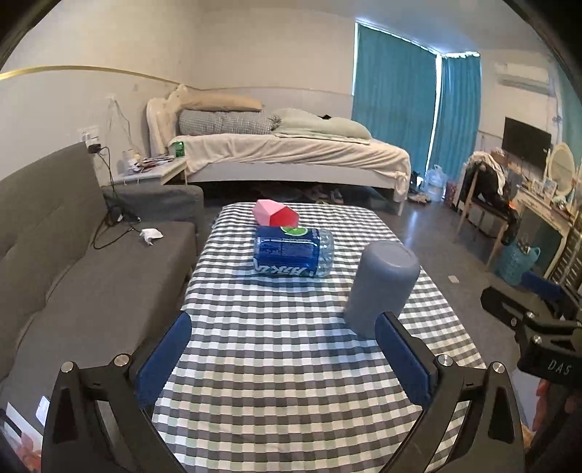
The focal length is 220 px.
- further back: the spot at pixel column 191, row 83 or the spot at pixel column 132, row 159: The spot at pixel column 191, row 83
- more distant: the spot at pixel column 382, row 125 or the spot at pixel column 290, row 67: The spot at pixel column 382, row 125
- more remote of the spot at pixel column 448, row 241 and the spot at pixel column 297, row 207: The spot at pixel column 448, row 241
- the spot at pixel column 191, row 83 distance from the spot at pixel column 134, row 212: 219 cm
